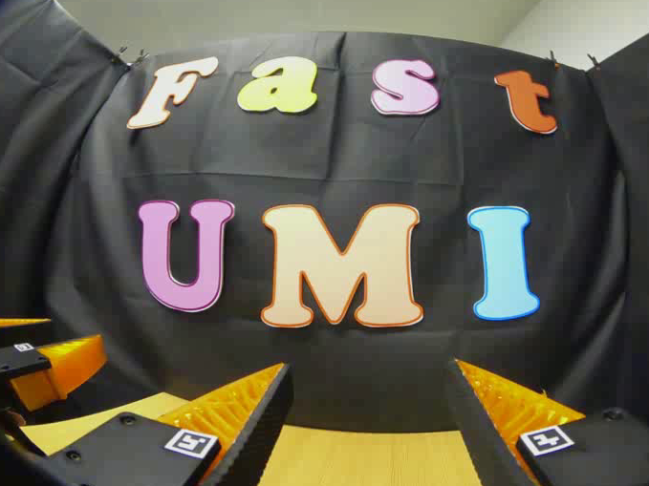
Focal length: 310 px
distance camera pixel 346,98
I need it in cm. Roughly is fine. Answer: 79 cm
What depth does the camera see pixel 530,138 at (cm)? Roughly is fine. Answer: 70 cm
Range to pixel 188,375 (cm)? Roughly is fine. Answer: 71 cm
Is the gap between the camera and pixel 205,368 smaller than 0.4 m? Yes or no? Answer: no
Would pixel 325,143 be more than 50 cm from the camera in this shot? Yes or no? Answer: yes
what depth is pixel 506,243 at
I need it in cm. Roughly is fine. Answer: 63 cm
